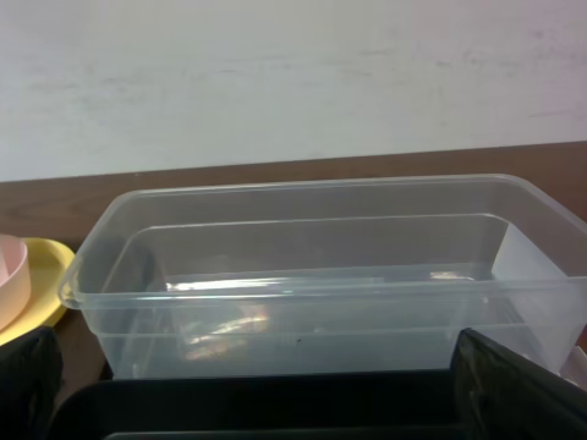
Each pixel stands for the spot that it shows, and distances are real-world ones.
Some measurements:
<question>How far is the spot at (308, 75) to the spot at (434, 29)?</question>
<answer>183 mm</answer>
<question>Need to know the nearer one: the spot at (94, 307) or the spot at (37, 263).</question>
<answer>the spot at (94, 307)</answer>
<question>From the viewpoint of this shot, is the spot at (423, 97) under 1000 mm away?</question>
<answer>yes</answer>
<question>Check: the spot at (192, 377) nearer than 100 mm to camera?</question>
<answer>no</answer>
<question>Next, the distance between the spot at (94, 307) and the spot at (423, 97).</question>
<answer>563 mm</answer>
